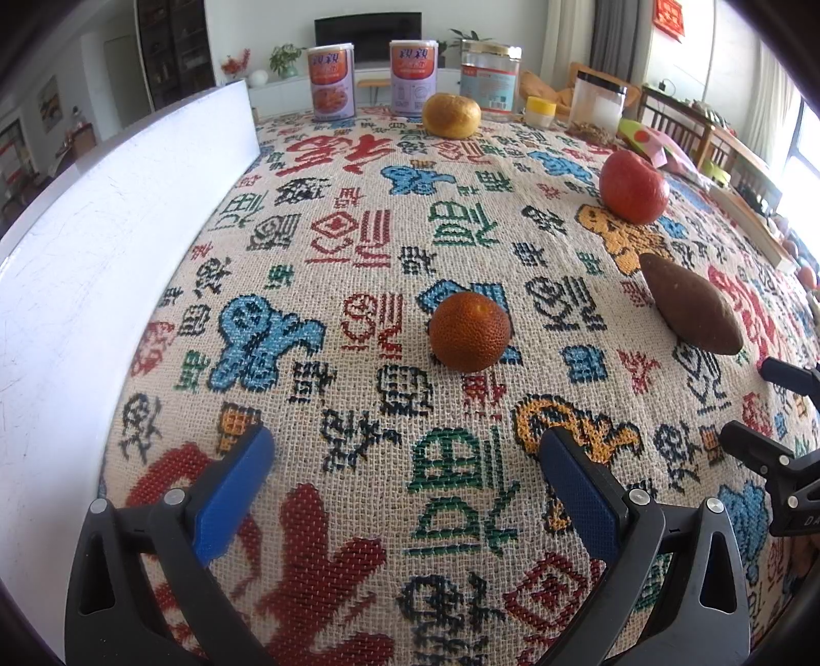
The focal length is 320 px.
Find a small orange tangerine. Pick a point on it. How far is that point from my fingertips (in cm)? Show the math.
Where the fingertips would meet: at (405, 421), depth ≈ 13.1 cm
Small orange tangerine: at (470, 331), depth ≈ 10.9 cm
Ahead = object depth - fingertip depth = 10.9 - 13.1 = -2.2 cm
Right of the fingertips ≈ 2.3 cm
Down from the fingertips ≈ -3.8 cm
Straight-line distance = sqrt(ahead^2 + right^2 + down^2) = sqrt((-2.2)^2 + 2.3^2 + (-3.8)^2) = 5.0 cm
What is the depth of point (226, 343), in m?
0.134
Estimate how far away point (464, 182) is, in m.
0.227
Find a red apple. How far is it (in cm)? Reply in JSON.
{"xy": [633, 188], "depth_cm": 17.8}
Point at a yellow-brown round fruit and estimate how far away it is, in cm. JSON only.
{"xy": [451, 114], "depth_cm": 26.3}
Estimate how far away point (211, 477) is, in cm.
7.0
